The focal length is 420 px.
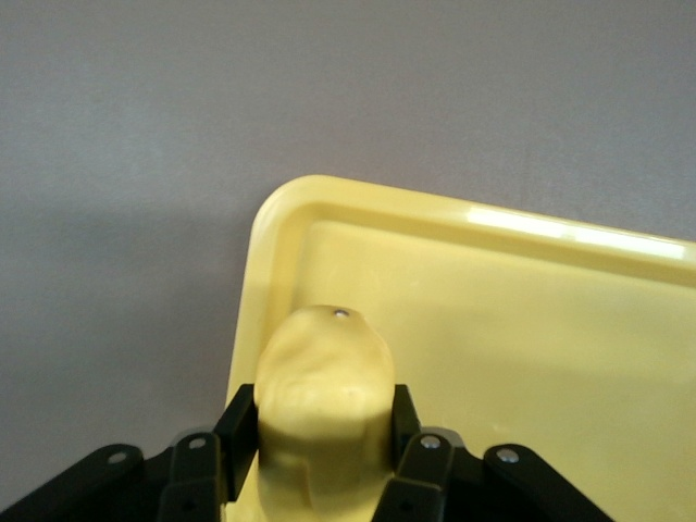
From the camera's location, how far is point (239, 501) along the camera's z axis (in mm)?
273

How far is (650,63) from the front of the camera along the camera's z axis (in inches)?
9.33

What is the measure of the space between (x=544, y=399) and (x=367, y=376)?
0.561 feet

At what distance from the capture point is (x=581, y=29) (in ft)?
0.78

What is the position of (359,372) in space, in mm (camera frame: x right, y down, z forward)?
(3, 35, 139)

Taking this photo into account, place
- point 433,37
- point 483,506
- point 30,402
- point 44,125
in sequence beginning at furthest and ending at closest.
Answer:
point 30,402
point 44,125
point 433,37
point 483,506

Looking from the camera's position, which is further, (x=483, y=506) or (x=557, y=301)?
(x=557, y=301)

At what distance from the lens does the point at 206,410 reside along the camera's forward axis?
27.7cm

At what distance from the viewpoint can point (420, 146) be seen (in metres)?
0.25

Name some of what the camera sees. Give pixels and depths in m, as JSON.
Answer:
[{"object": "potato", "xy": [323, 409], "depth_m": 0.133}]

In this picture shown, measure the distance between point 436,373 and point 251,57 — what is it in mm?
224

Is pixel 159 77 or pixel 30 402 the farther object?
pixel 30 402

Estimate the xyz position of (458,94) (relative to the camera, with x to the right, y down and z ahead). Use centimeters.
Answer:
(6.3, -10.0, 24.6)

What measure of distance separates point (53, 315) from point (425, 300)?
24.5 cm

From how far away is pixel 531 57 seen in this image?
0.24m

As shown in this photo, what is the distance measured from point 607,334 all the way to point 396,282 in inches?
5.14

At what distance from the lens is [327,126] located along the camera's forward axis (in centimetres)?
25.3

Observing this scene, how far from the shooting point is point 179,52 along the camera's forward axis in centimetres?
25.5
